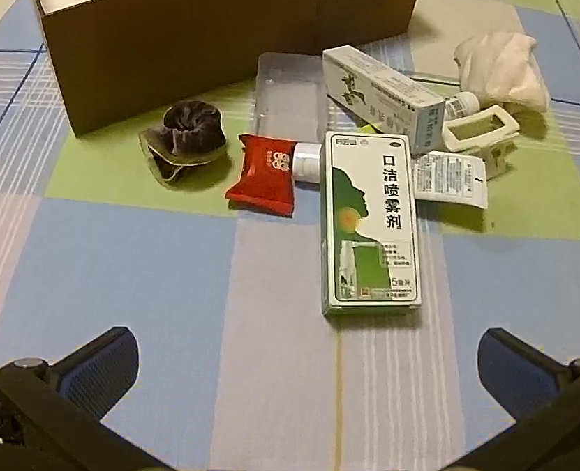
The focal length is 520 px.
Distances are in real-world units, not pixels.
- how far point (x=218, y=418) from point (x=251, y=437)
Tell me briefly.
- Point (x=218, y=418) and point (x=251, y=437) sit about 2.2 cm from each other.
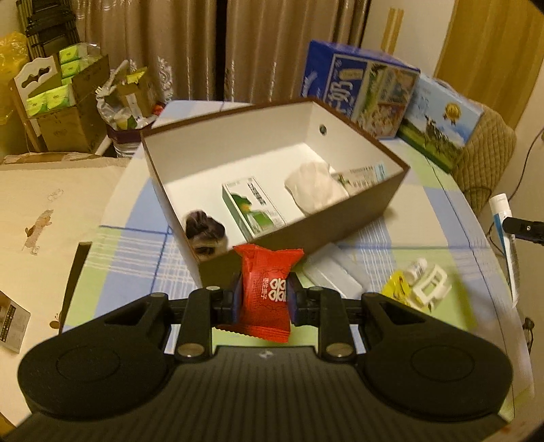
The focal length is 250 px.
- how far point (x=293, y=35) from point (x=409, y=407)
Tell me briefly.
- Point (x=293, y=35) and point (x=409, y=407) sit about 158.5 cm from each other.
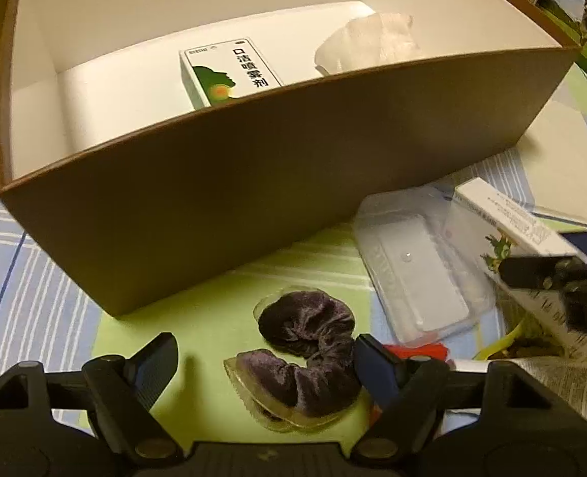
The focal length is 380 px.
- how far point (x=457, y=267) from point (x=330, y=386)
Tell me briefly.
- Point (x=457, y=267) and point (x=330, y=386) sit about 12.2 cm from each other.
